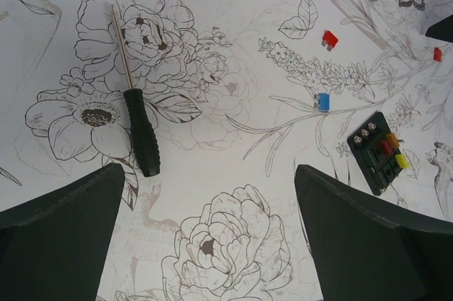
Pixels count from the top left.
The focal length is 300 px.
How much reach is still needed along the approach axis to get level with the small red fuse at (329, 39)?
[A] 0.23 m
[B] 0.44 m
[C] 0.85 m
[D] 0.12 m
[A]
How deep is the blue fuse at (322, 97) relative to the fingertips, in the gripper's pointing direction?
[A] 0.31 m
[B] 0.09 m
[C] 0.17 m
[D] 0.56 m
[C]
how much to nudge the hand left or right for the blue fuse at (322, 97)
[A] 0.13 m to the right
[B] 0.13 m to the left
[A]
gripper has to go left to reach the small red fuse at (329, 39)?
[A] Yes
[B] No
[B]
